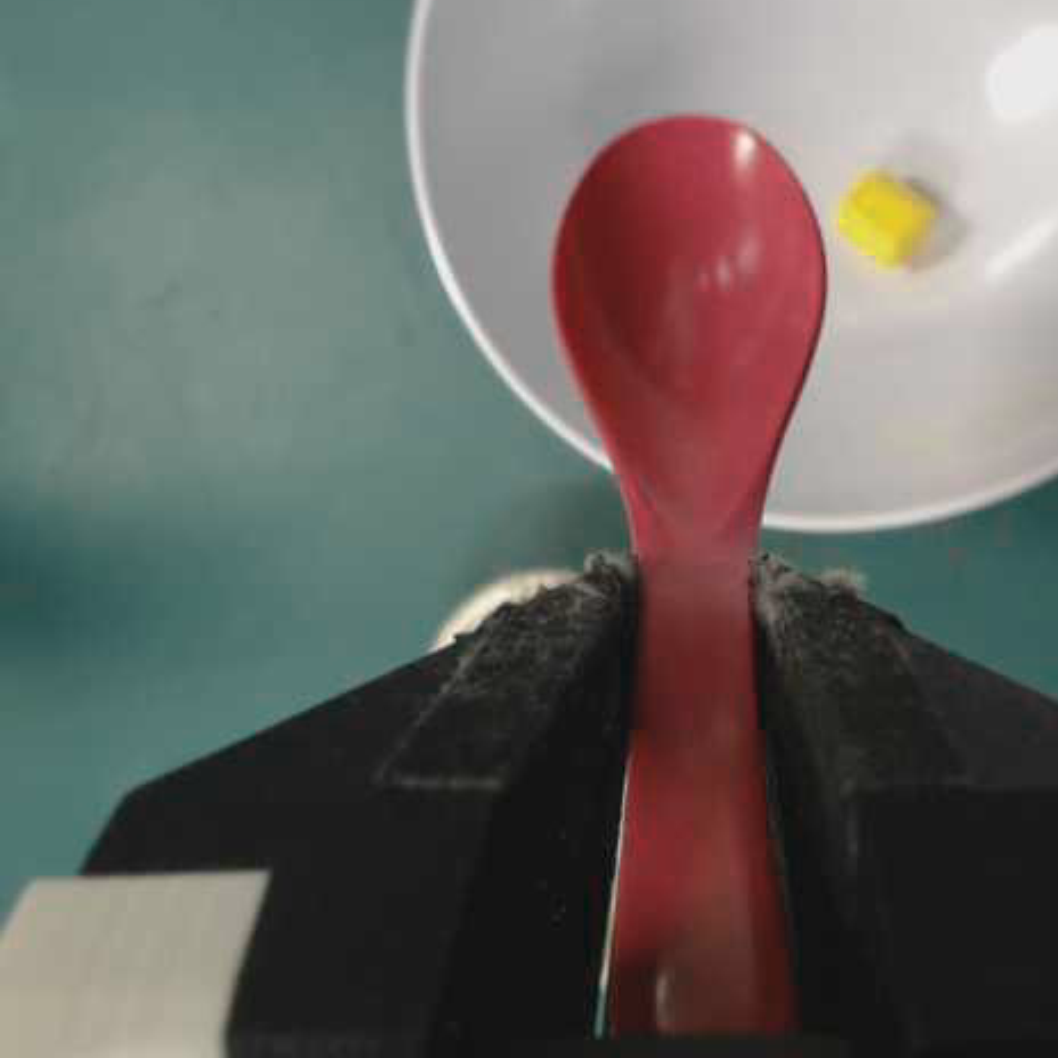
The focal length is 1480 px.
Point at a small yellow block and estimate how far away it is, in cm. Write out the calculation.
Pixel: (890, 215)
Edges: (846, 194), (922, 241)
Apparent size = √((922 - 846)² + (241 - 194)²) = 89 px
Actual size ≈ 1.8 cm
Distance = focal length × actual size / apparent size = 1480 × 1.8 / 89 = 29.9 cm
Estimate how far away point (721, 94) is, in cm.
30.1
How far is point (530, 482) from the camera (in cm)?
33.3
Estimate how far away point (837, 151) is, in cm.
30.2
